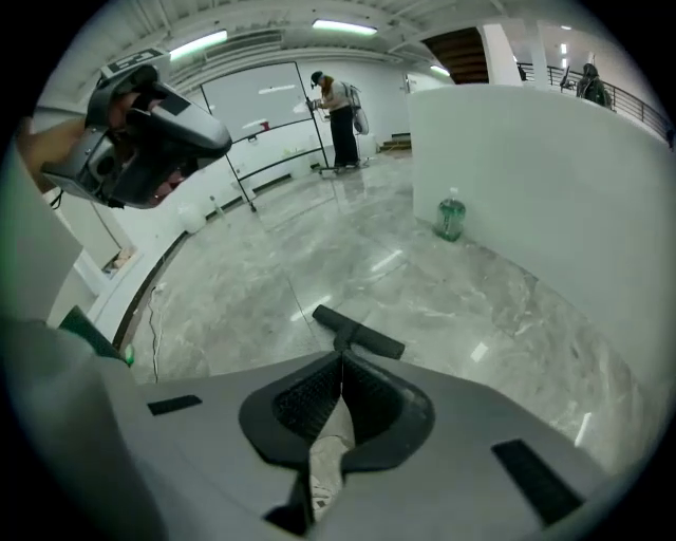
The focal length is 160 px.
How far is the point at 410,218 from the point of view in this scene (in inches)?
30.50

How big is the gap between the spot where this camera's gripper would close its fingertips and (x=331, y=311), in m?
0.342

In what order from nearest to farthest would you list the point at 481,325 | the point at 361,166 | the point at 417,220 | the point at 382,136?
1. the point at 481,325
2. the point at 417,220
3. the point at 361,166
4. the point at 382,136

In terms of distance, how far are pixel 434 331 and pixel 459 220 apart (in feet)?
1.370

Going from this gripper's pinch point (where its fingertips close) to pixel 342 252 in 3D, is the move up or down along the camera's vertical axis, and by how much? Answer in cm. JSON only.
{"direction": "up", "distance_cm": 13.5}

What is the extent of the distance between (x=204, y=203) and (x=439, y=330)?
4.320 m

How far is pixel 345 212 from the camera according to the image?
1.009m

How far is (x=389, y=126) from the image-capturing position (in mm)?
3615

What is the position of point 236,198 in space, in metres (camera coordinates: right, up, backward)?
(-2.341, 1.610, -2.984)

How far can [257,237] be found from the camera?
44.80 inches

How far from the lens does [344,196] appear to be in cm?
129.4

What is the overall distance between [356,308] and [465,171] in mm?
608

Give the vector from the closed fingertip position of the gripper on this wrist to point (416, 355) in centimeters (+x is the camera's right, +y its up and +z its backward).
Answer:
(18.4, -14.8, -22.7)

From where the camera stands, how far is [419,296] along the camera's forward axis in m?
0.445

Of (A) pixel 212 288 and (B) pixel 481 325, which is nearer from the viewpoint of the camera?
(B) pixel 481 325

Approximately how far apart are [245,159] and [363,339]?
379.5cm

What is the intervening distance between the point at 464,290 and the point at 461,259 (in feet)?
0.472

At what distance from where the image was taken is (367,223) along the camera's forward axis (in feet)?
2.723

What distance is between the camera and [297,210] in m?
1.329

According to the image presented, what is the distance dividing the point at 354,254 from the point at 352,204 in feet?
1.968

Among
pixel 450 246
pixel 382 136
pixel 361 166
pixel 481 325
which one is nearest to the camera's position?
pixel 481 325

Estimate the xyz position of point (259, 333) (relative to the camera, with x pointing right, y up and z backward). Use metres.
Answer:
(-0.282, -0.214, -0.491)

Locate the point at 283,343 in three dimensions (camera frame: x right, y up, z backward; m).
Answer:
(-0.177, -0.222, -0.445)

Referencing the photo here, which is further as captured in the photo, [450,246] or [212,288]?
[212,288]

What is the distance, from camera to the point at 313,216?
1.117 meters

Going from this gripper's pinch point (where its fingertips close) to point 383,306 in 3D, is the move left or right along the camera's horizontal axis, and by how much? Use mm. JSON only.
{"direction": "right", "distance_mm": 130}
